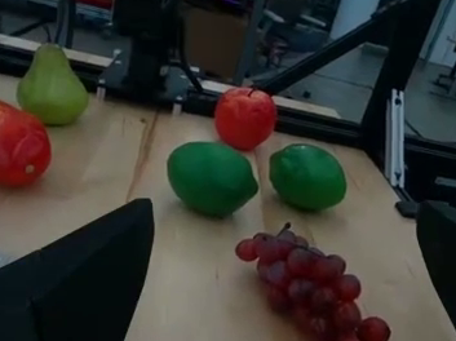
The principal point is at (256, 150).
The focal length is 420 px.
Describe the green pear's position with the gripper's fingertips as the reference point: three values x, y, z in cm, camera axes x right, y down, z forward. -23.4, -7.5, 35.2
